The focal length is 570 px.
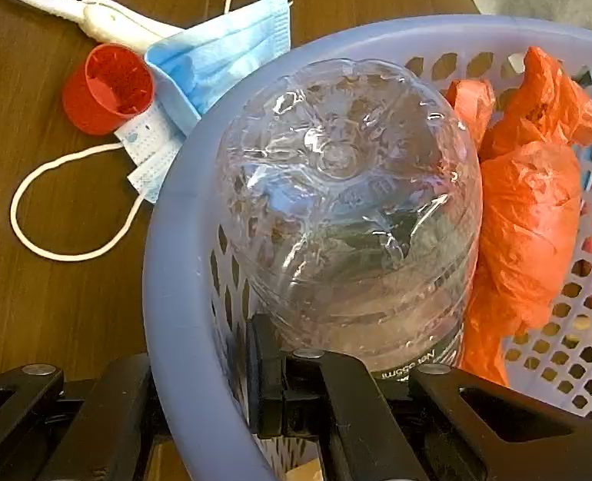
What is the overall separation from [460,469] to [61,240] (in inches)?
8.59

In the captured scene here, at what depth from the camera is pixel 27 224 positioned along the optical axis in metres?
0.24

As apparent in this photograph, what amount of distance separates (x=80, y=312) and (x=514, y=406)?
20.5 centimetres

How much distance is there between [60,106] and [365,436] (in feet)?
0.82

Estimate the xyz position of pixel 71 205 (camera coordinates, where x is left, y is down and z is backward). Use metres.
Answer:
(0.103, -0.016, -0.257)

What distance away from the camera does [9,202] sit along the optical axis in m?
0.23

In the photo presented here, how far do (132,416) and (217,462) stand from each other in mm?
17

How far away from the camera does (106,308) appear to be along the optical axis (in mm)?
253

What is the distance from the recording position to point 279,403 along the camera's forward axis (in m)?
0.09

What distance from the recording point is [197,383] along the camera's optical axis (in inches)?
3.67

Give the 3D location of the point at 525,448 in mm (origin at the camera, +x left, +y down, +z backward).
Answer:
(-32, 27, -71)

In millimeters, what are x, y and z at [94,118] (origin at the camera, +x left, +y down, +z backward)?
(92, -57, -258)

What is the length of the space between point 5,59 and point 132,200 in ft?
0.32

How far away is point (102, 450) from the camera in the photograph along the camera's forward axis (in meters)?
0.07

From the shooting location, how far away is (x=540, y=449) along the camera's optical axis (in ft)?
0.23

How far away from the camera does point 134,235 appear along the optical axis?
0.28 meters

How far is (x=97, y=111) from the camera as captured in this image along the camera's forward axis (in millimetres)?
253
